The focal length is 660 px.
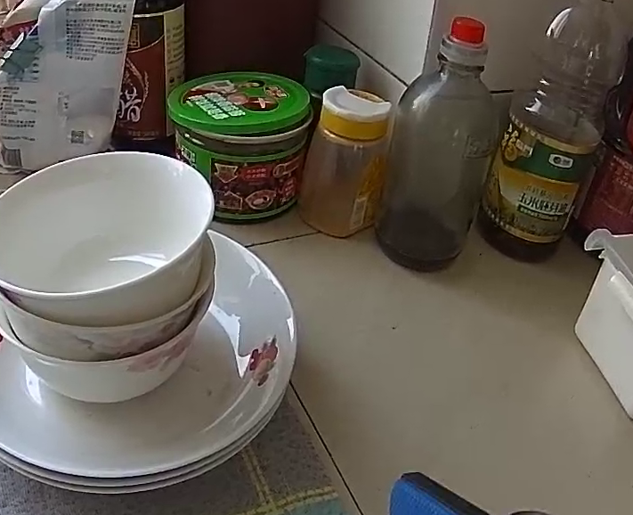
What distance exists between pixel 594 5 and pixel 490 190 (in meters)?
0.162

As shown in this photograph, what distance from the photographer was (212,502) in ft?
0.993

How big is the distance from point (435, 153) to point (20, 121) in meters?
0.310

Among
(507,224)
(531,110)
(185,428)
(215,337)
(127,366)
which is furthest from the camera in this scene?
(507,224)

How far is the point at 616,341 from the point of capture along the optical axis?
39.5 cm

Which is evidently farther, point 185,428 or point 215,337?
point 215,337

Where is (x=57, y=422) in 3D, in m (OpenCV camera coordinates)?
(-0.127, 0.082, 0.304)

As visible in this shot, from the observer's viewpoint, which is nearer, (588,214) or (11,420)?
(11,420)

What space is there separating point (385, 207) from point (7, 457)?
0.999 feet

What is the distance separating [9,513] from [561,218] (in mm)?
420

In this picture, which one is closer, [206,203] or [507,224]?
[206,203]

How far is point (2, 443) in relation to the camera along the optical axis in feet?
0.861

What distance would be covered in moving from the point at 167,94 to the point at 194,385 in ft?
0.879

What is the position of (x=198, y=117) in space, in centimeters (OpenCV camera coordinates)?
(-7.8, -9.6, 44.2)

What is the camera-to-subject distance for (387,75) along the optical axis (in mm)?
483

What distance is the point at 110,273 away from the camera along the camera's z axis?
0.316 metres

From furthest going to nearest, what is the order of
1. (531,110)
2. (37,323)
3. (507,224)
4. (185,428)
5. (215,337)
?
(507,224)
(531,110)
(215,337)
(185,428)
(37,323)

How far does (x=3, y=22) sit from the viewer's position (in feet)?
1.574

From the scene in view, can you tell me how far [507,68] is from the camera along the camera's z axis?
45.9 centimetres

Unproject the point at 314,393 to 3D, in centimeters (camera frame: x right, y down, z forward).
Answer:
(0.0, 7.6, 37.0)

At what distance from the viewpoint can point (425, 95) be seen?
1.345 feet

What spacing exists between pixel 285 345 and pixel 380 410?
0.249ft

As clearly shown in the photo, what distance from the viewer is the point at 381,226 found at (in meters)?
0.475
